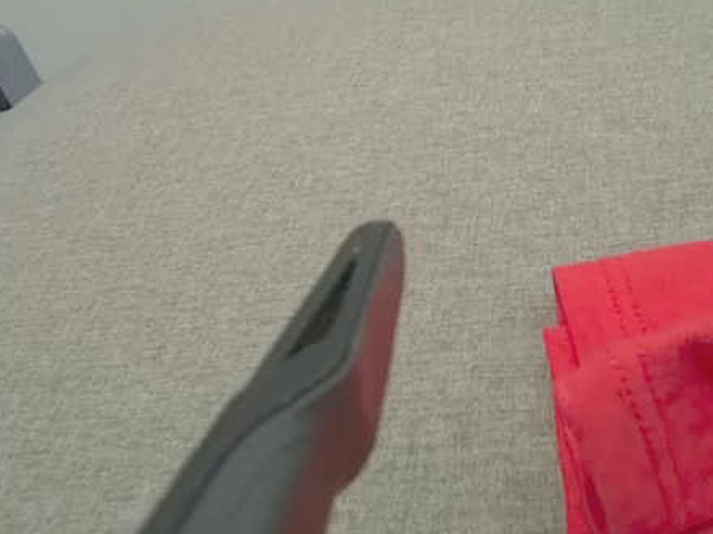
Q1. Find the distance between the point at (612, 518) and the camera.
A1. Close to 15cm.

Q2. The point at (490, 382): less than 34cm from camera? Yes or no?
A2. Yes

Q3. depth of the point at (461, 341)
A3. It's about 22cm away.

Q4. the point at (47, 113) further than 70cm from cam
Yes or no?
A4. No

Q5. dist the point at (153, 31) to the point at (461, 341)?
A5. Around 34cm.

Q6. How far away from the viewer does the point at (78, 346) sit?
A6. Roughly 27cm.

